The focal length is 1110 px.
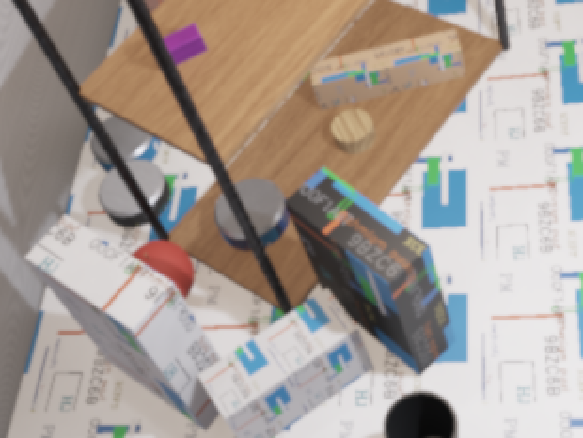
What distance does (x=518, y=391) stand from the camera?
112.7cm

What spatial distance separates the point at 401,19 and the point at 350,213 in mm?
462

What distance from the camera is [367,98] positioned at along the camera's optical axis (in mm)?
1373

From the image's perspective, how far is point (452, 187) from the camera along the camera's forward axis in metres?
1.283

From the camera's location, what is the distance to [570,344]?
3.742ft

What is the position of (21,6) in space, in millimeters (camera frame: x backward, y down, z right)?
(-1002, -194, -246)

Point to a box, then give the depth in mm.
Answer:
(286, 371), 1101 mm

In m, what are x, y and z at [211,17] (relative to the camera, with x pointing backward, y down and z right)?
(-1.121, -0.206, -0.082)

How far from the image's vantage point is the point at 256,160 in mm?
1363

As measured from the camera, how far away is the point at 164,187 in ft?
4.435

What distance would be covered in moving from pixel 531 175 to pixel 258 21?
0.380 metres

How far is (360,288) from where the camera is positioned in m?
1.097

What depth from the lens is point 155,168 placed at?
1.362 meters
